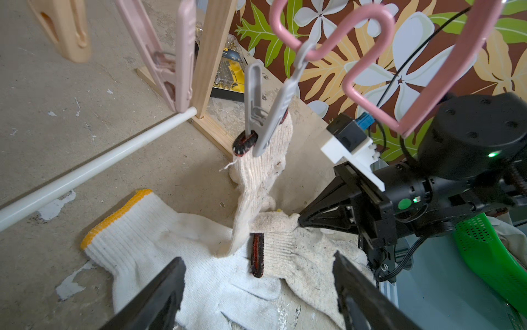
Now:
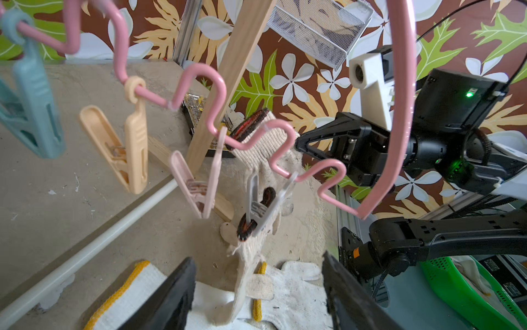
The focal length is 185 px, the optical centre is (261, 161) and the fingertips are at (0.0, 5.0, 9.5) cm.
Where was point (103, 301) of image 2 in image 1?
[102, 220]
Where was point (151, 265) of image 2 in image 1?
[153, 194]
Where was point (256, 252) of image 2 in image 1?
[260, 182]
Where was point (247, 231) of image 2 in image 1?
[245, 144]
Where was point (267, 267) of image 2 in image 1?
[277, 210]
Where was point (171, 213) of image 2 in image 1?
[178, 149]
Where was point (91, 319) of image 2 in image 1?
[89, 234]
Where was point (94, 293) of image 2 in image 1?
[95, 213]
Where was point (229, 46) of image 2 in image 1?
out of view
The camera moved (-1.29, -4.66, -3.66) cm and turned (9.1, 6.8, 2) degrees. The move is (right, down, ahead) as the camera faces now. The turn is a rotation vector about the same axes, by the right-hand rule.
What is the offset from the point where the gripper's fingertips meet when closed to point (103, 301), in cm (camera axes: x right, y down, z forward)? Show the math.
In image 1: (102, 220)
Lens distortion: small
With the camera's turn undone = (102, 220) rotated by (-9.1, -6.8, -2) degrees = (48, 272)
Disparity in x = 48 − 103 = -55 px
Pixels from centre = 48 − 261 = -213 px
Depth = (focal length × move right − pixels from centre × move ahead) ÷ disparity = (185 × (-1.29) − (-213) × (-3.66)) ÷ (-55) = (-238.65 − 779.58) ÷ (-55) = -1018.23 ÷ (-55) = 18.5 cm
Right of the camera ≈ -15.9 cm
Down from the camera ≈ 13.1 cm
Offset = (right, down, depth) − fingertips = (-15.9, 13.1, 18.5) − (0.0, 5.0, 9.5) = (-15.9, 8.1, 9.0) cm
Between the fingers? no
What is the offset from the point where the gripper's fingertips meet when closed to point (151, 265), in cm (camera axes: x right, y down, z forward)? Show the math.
In image 1: (153, 194)
Lens distortion: small
With the camera's turn undone = (153, 194) rotated by (-9.1, -6.8, -2) degrees = (117, 235)
Disparity in x = 117 − 151 = -34 px
Pixels from centre = 117 − 261 = -144 px
Depth = (focal length × move right − pixels from centre × move ahead) ÷ disparity = (185 × (-1.29) − (-144) × (-3.66)) ÷ (-34) = (-238.65 − 527.04) ÷ (-34) = -765.69 ÷ (-34) = 22.5 cm
Right of the camera ≈ -13.5 cm
Down from the camera ≈ 11.8 cm
Offset = (right, down, depth) − fingertips = (-13.5, 11.8, 22.5) − (0.0, 5.0, 9.5) = (-13.5, 6.8, 13.0) cm
Between the fingers? no
